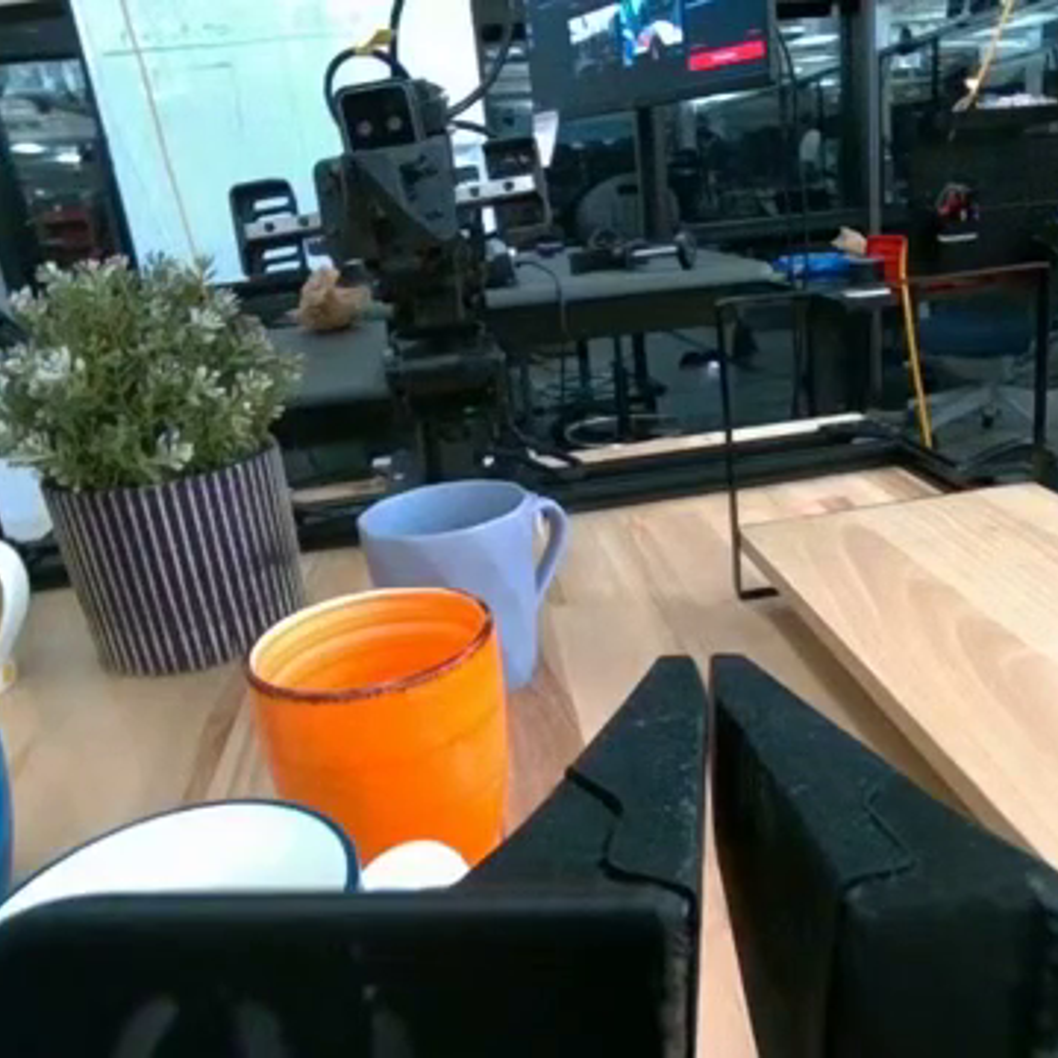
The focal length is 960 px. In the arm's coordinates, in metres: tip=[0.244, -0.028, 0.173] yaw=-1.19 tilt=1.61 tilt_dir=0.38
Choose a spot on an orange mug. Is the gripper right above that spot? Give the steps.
Orange mug: at (357, 703)
Spot straight below the gripper: below the picture
Gap right in the picture ≈ -0.100 m
Gap up in the picture ≈ 0.169 m
Picture right, in the arm's axes = (cos(yaw), sin(yaw)) = (cos(-1.19), sin(-1.19)) = (0.372, -0.928)
Picture up, in the arm's axes = (-sin(yaw), cos(yaw)) = (0.928, 0.372)
Move = gap right × picture right + gap up × picture up = -0.100 × (0.372, -0.928) + 0.169 × (0.928, 0.372) = (0.120, 0.156) m
Goal = tip + move = (0.244, -0.028) + (0.120, 0.156) = (0.364, 0.128) m
Distance to move = √(0.120² + 0.156²) = 0.197 m
Lined up (within 0.02 m)? 0.197 ≥ 0.02, so no
